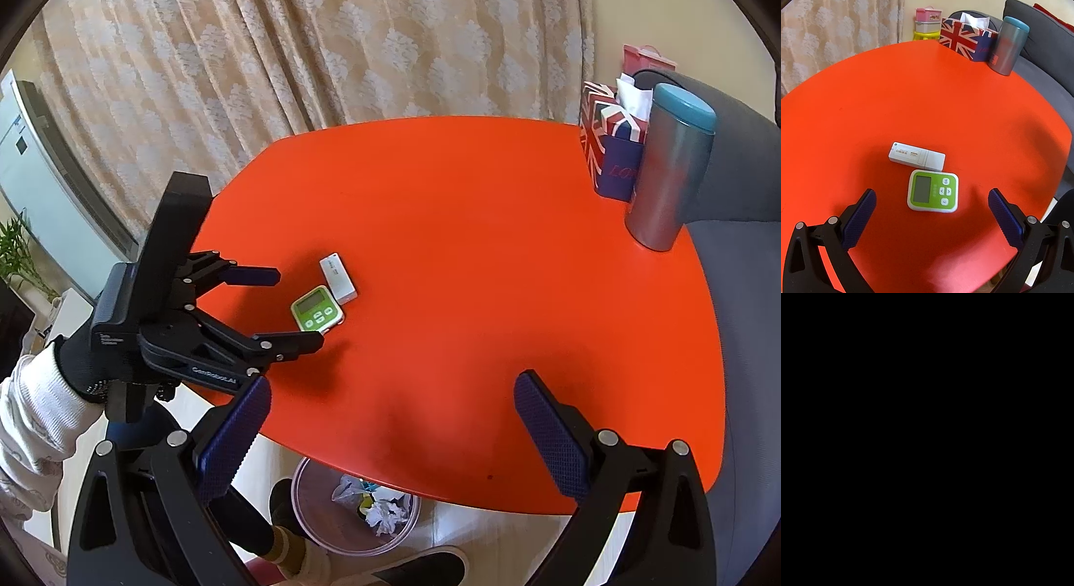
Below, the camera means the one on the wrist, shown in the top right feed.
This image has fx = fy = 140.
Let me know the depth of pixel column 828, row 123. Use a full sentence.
Looking through the camera, pixel column 828, row 123 is about 16.9 centimetres away.

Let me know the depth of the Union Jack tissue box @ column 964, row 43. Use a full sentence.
Looking through the camera, the Union Jack tissue box @ column 964, row 43 is about 27.8 centimetres away.

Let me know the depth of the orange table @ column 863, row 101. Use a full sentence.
Looking through the camera, the orange table @ column 863, row 101 is about 19.3 centimetres away.

